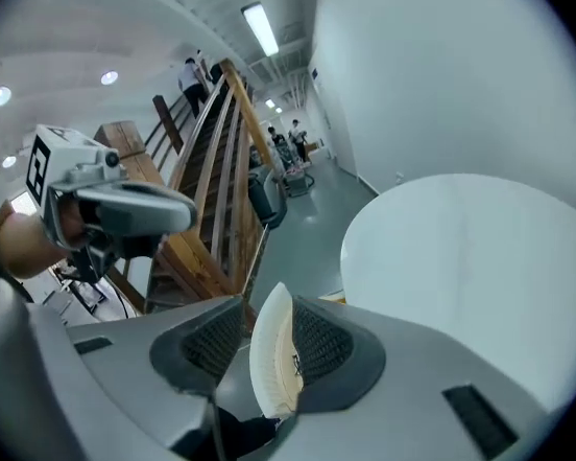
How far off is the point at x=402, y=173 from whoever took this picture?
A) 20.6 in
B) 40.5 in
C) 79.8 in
B)
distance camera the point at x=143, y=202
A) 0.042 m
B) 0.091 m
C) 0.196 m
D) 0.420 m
B)
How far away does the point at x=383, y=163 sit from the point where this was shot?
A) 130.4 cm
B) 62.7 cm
A)
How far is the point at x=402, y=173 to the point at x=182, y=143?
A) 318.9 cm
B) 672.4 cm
A)
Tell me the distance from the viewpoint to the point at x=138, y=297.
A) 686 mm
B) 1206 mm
B)
